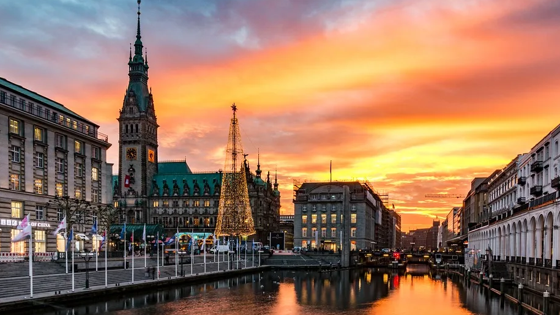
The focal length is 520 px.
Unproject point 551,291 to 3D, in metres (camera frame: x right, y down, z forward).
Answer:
(32.43, 16.00, 62.35)

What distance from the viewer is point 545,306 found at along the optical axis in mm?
51678

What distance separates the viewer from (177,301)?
218ft

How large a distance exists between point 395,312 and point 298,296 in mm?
19715

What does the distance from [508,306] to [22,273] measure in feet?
197

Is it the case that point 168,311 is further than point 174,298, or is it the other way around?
point 174,298

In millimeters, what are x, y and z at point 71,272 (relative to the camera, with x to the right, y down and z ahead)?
(-29046, 16013, 72836)

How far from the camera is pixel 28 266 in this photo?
222 feet

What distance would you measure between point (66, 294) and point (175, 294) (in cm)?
1812

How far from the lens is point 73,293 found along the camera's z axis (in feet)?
198

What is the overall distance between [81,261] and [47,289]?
18.9 metres

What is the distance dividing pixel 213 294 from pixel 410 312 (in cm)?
2929

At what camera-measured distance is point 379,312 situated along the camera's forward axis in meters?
61.6

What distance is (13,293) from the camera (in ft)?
184

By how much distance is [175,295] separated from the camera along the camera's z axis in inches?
2898

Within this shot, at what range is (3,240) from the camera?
3004 inches

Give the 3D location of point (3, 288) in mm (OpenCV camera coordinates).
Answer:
(-29875, 14144, 56528)

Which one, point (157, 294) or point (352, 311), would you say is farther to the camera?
point (157, 294)

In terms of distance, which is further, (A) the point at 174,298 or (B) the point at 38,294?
(A) the point at 174,298

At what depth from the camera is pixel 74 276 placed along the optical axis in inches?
2717

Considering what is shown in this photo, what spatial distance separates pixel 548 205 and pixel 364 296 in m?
28.8
